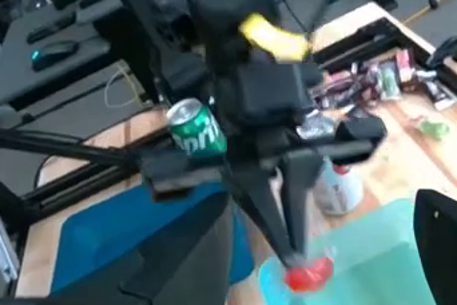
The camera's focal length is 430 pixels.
How far is the green basket at (354, 281) laterally from where the fingertips are? Roughly is fine.
Best guess: 0.06 m right.
How far does the hand need to go straight ahead to be even with the green basket at (354, 281)? Roughly is fine.
0.30 m or so.
How should the TCP move vertically in its camera image, up or down, to point straight at the green basket at (354, 281)?
Should be down.
